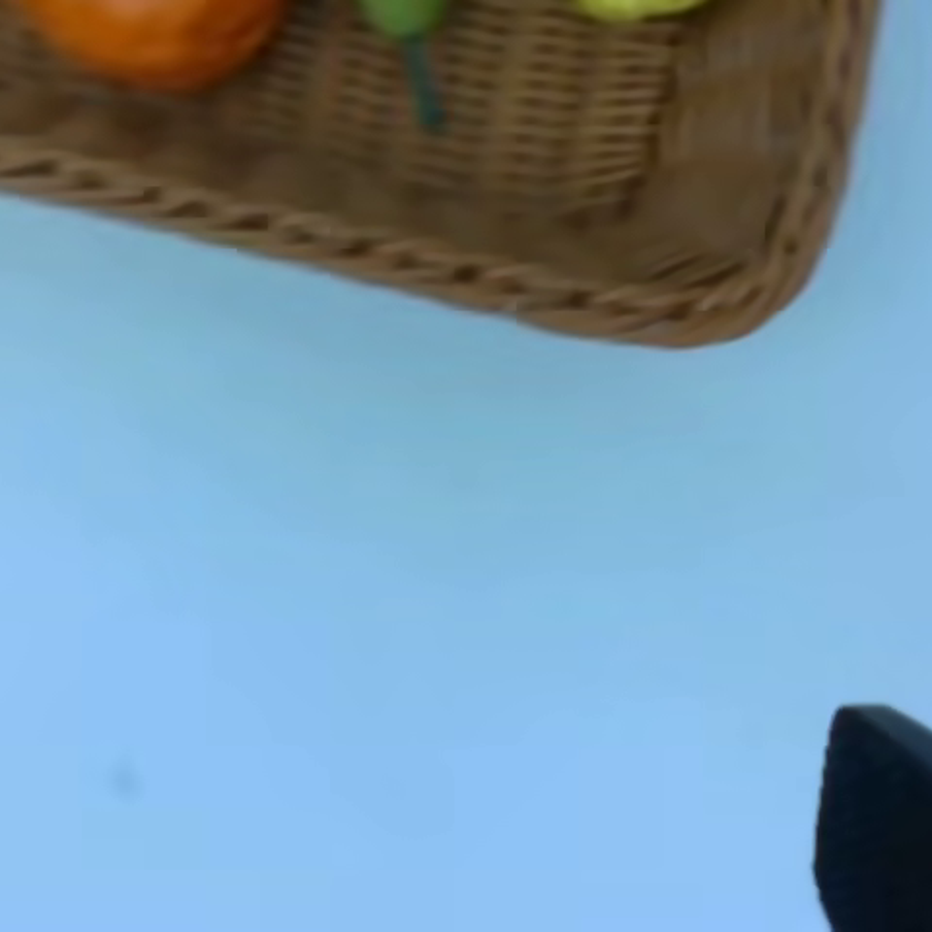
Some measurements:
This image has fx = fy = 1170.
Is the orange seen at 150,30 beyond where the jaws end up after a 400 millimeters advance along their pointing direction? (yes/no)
no
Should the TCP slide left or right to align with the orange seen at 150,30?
left
